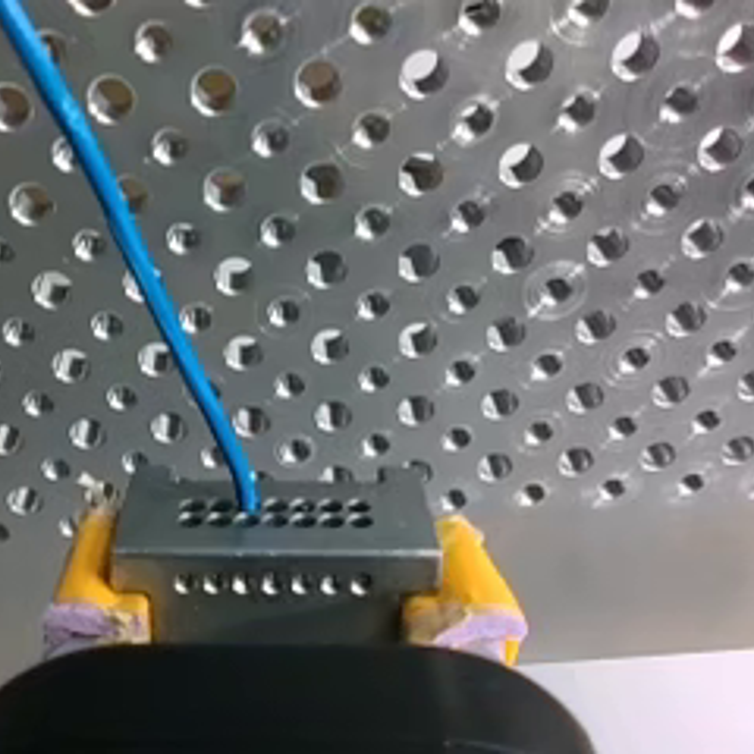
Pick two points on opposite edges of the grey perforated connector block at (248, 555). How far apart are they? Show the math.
Real size ≈ 3.9 cm
Edges: (114, 554), (438, 558)
Size in pixels = √((438 - 114)² + (558 - 554)²) = 324 px
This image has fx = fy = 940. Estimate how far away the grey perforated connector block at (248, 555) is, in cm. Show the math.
Distance from the camera = focal length · real size / size in pixels = 940 · 3.9 / 324 = 11.3 cm
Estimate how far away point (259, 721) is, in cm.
7.7
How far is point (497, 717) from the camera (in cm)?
8.0
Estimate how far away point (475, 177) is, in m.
0.19
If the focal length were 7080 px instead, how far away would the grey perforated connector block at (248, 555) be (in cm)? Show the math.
Distance from the camera = focal length · real size / size in pixels = 7080 · 3.9 / 324 = 85.2 cm
